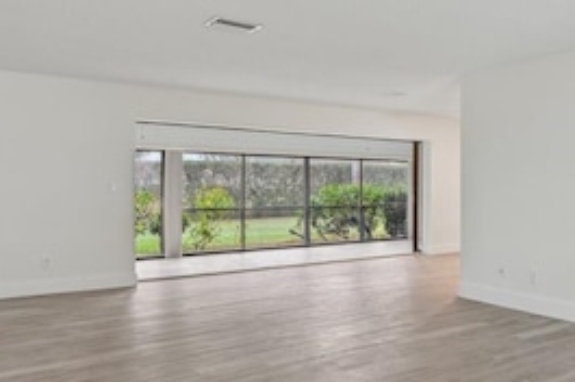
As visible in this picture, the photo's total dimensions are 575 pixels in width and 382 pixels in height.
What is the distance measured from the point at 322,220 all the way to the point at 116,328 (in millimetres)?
6464

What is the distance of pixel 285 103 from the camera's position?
26.8 feet

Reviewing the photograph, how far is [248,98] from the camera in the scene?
791cm

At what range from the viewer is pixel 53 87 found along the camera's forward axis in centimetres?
697

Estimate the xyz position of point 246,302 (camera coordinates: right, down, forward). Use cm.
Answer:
(-35, 114, 611)

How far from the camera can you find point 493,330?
4525 mm

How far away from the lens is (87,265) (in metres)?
7.20

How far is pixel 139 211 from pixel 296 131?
3.33m

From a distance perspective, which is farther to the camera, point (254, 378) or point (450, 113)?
point (450, 113)

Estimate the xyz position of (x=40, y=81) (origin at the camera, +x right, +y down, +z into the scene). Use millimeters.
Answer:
(-2550, -1190, 6913)

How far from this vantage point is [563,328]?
4.48 m

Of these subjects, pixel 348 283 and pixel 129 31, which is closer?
pixel 129 31

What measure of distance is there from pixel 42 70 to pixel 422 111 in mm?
5295

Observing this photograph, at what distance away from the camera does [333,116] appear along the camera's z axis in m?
8.53

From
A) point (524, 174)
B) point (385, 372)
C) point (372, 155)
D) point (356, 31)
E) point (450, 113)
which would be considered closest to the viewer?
point (385, 372)

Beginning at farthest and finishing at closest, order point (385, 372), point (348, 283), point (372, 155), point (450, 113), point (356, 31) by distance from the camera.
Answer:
1. point (372, 155)
2. point (450, 113)
3. point (348, 283)
4. point (356, 31)
5. point (385, 372)

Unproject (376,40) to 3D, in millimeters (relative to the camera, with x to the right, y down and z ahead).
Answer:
(751, -1223, 4594)

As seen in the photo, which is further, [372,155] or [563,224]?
[372,155]

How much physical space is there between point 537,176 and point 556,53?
1.15 meters

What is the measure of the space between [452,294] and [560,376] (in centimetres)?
277

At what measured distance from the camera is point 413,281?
7.00 m

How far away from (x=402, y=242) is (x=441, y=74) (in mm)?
6012

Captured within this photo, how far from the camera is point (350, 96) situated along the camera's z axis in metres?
7.56
